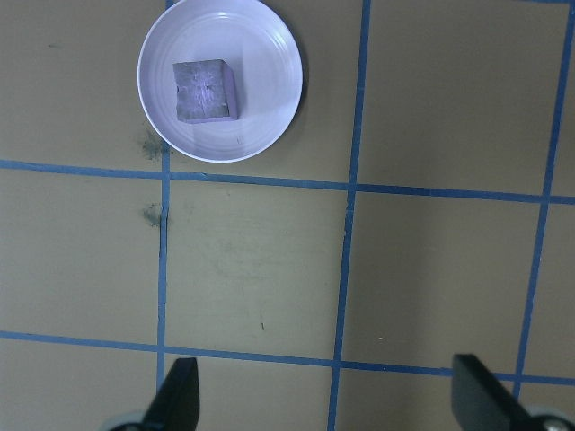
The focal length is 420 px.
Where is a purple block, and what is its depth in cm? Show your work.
Pixel: (205, 89)
Endpoints: (202, 61), (207, 120)
Size in pixels = √((207 − 202)² + (120 − 61)²) = 59 px
Physical size ≈ 6.5 cm
Distance = focal length × physical size ÷ size in pixels = 420 × 6.5 ÷ 59 = 46.3 cm
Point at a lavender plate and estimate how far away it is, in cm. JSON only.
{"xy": [265, 55], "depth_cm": 51.0}
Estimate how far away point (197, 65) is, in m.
0.46
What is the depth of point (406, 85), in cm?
51.0
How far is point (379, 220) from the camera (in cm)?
53.3
